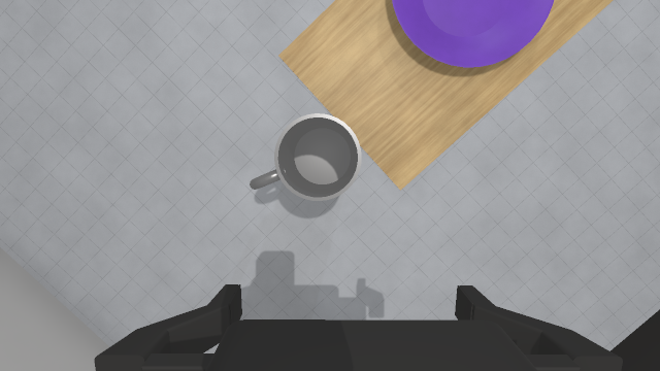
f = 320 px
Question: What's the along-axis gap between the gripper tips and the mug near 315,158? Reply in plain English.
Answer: 0.230 m more.

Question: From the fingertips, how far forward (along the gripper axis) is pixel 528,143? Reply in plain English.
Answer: Roughly 0.233 m.

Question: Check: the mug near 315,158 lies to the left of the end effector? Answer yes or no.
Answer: Yes

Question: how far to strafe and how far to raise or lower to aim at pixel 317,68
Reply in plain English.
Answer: I'd say 0.022 m left and 0.138 m up.

